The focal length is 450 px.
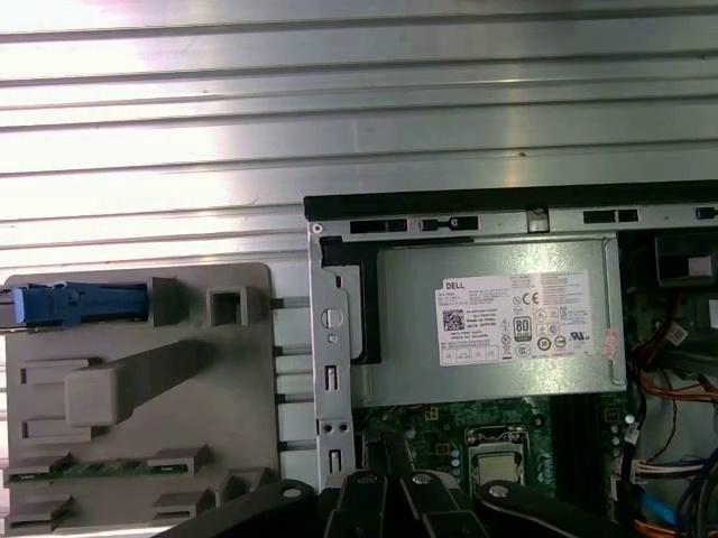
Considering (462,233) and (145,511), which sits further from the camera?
(145,511)

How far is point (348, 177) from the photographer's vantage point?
0.377m

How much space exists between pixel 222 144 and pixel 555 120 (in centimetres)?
28.8

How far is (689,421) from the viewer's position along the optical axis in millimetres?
351

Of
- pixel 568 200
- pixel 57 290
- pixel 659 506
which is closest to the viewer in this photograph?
pixel 568 200

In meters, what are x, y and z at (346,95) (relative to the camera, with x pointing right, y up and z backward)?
(-0.012, 0.154, -0.380)

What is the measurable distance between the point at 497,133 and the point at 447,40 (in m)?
0.093

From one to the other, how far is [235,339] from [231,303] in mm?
34

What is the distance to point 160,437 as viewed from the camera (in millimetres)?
359

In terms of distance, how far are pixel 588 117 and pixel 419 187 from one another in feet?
0.533

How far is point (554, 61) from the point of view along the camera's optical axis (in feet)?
1.264

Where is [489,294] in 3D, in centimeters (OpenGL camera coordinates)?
(6.4, -1.0, -21.7)

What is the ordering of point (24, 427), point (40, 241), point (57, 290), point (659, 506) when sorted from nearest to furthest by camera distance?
1. point (57, 290)
2. point (659, 506)
3. point (24, 427)
4. point (40, 241)

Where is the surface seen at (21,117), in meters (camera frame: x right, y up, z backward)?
(-0.287, 0.134, -0.373)

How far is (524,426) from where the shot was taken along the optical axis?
1.151 feet

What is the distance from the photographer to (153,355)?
0.943ft

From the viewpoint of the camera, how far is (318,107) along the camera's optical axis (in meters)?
0.379

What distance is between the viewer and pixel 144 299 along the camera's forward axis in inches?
12.74

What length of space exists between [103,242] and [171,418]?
15.8cm

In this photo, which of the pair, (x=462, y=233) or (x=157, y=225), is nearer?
(x=462, y=233)

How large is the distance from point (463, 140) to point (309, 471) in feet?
1.013

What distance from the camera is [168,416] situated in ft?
1.181

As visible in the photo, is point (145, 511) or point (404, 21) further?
point (404, 21)
